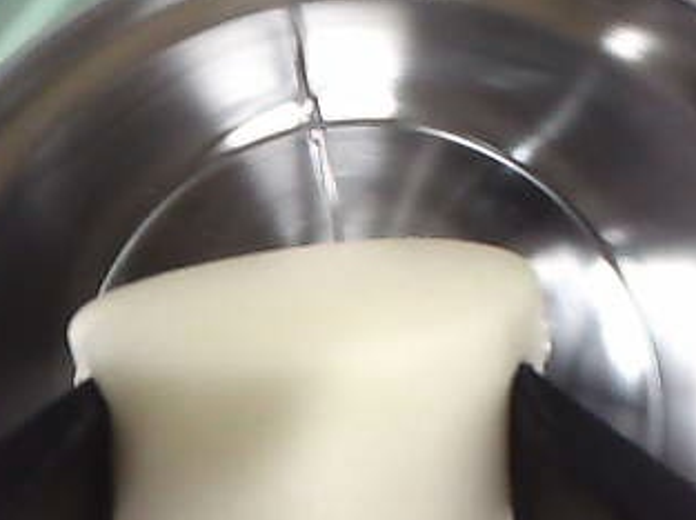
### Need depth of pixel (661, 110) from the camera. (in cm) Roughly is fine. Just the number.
14

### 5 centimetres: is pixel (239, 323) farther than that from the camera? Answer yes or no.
yes

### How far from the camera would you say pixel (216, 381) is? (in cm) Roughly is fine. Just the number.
10

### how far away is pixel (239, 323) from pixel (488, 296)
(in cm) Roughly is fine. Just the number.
3

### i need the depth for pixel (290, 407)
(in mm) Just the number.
103

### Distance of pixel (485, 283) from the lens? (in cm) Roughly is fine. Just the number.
11

